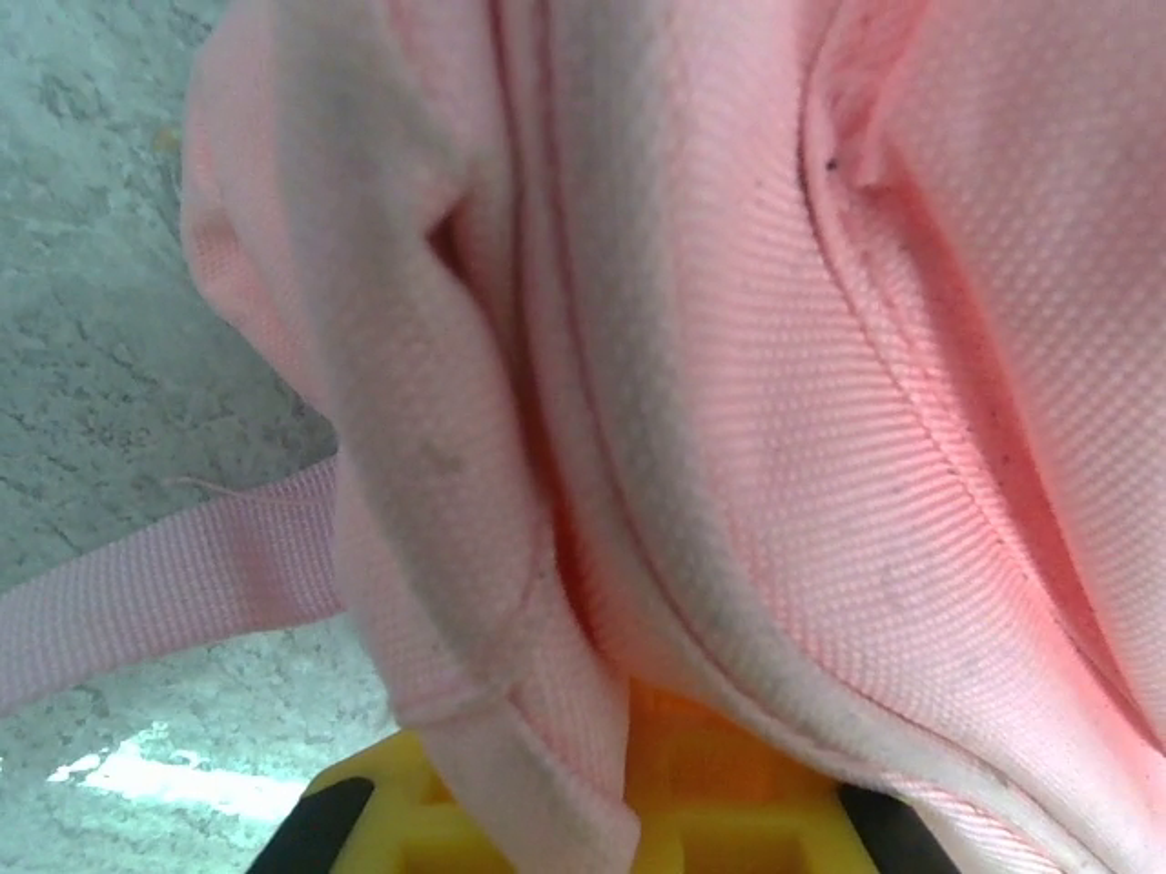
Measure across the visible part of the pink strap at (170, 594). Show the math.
True span ~ 2.0 cm
Edges: (146, 528), (189, 646)
Span in the image = sqrt((189 - 146)**2 + (646 - 528)**2) = 126 px
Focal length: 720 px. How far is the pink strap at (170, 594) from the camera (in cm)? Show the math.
Distance = focal length * true span / span in the image = 720 * 2.0 / 126 = 11.4 cm
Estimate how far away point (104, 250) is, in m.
0.103
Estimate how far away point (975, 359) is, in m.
0.063
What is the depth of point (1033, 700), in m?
0.069
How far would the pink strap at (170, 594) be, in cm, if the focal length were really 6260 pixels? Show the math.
Distance = focal length * true span / span in the image = 6260 * 2.0 / 126 = 99.4 cm
